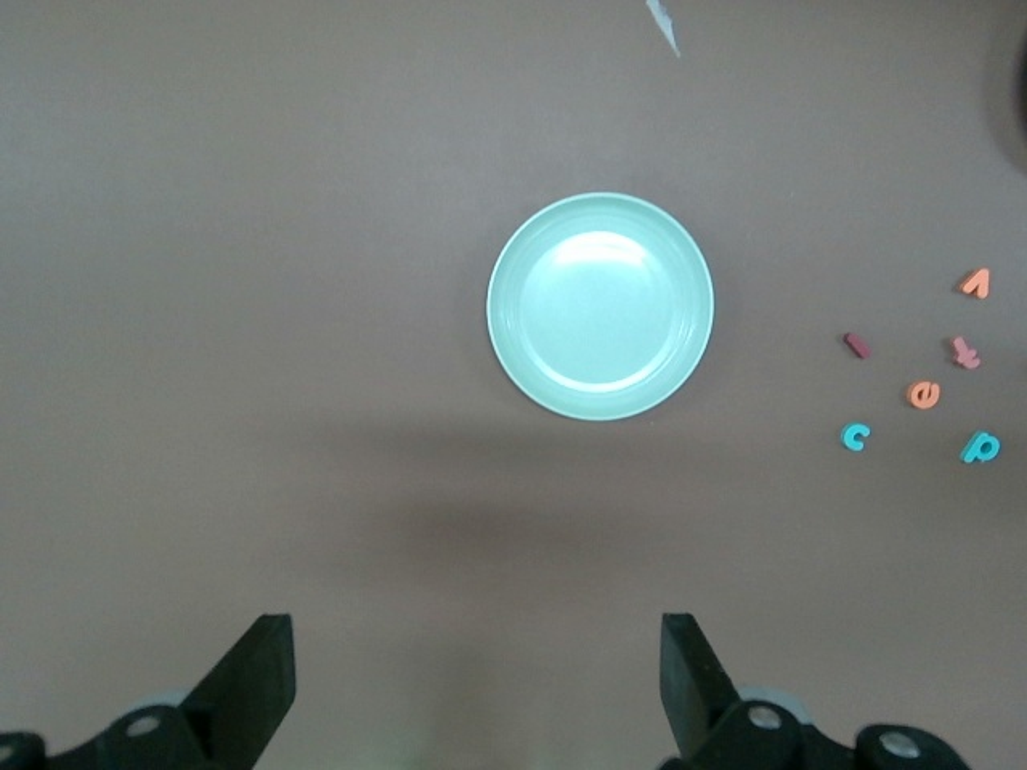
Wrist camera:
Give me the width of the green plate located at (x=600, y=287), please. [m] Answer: 0.198 meters.
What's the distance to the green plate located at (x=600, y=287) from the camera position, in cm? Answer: 56.0 centimeters.
